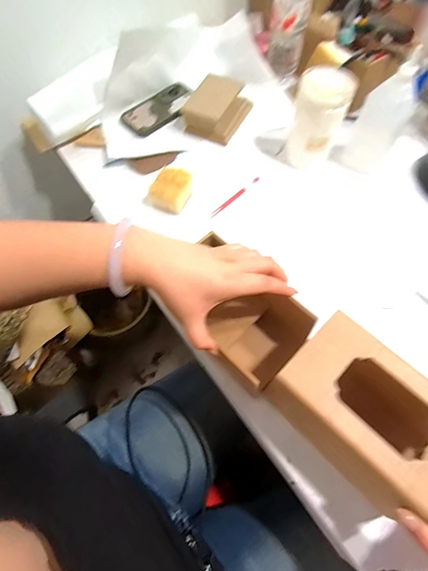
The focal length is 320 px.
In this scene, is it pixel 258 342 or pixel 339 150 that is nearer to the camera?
pixel 258 342

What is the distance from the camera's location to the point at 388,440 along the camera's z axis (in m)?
0.299

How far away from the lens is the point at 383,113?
0.504m

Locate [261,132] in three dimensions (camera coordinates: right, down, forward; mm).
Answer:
(98, -315, 659)

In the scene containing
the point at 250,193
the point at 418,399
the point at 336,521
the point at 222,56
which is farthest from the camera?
the point at 222,56

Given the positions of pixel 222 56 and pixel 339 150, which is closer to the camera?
pixel 339 150

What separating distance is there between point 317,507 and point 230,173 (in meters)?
0.526

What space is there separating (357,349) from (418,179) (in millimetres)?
419

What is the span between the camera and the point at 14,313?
77.0 cm

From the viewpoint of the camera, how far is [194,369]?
2.247 ft

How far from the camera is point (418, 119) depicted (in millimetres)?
662

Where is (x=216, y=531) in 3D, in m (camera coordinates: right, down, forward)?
(0.004, 0.369, 0.480)

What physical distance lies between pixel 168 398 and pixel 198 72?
0.691 meters

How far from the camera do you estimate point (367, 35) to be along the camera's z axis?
2.028 feet

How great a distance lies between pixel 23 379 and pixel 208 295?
66.0 centimetres

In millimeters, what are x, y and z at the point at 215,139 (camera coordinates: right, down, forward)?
(4, -287, 631)

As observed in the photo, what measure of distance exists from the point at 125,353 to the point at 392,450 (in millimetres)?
976

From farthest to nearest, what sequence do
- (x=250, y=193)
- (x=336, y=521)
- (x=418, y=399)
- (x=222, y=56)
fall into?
(x=222, y=56) > (x=250, y=193) > (x=336, y=521) > (x=418, y=399)

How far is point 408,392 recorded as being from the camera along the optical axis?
1.041 feet

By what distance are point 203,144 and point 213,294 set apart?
40.8cm

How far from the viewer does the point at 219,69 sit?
724 millimetres

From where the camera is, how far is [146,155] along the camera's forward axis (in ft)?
1.999

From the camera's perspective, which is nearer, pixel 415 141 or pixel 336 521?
pixel 336 521
